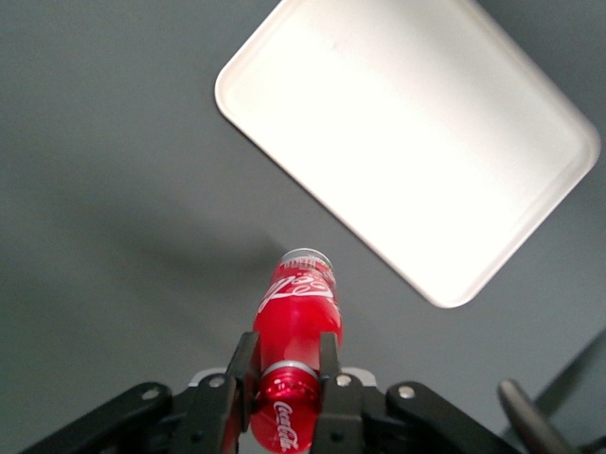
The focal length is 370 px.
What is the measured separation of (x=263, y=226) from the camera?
0.395 m

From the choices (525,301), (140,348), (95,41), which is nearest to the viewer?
(95,41)

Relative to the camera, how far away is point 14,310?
1.269ft

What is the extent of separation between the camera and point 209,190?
1.264 ft

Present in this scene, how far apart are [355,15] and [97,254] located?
36.9cm

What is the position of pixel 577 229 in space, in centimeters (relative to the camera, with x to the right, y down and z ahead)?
(31.4, 0.2, 42.0)

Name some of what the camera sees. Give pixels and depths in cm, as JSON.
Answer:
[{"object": "bottle", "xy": [297, 317], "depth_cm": 16.7}]

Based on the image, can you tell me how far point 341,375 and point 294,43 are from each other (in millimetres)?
349

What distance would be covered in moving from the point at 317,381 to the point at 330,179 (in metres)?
0.282

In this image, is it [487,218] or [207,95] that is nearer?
[207,95]

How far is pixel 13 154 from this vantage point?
365mm

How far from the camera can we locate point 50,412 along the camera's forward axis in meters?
0.405

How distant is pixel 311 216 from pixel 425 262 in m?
0.139

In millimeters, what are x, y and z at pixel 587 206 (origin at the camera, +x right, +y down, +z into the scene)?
(324, -24, 417)

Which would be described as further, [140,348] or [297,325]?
[140,348]

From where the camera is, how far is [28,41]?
35.2 cm

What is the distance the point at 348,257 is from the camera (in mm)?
406

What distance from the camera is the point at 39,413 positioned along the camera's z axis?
40.4 cm
